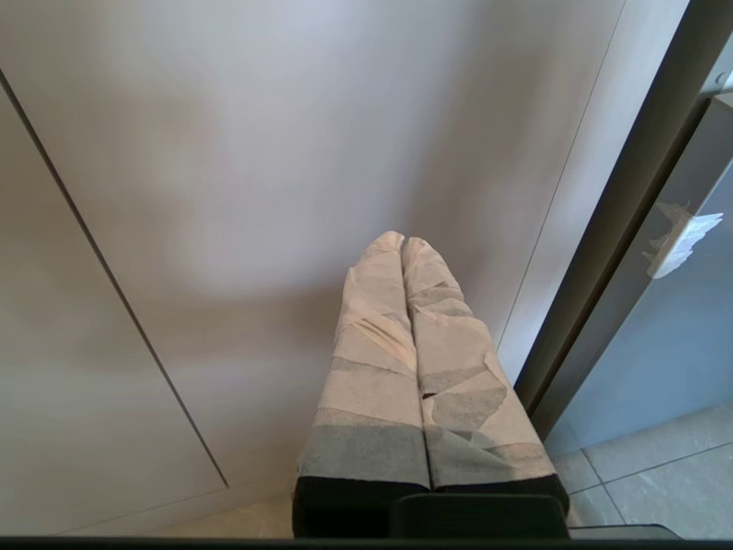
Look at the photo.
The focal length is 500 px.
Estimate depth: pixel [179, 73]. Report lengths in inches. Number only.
13.2
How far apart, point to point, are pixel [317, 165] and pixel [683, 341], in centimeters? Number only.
64.3
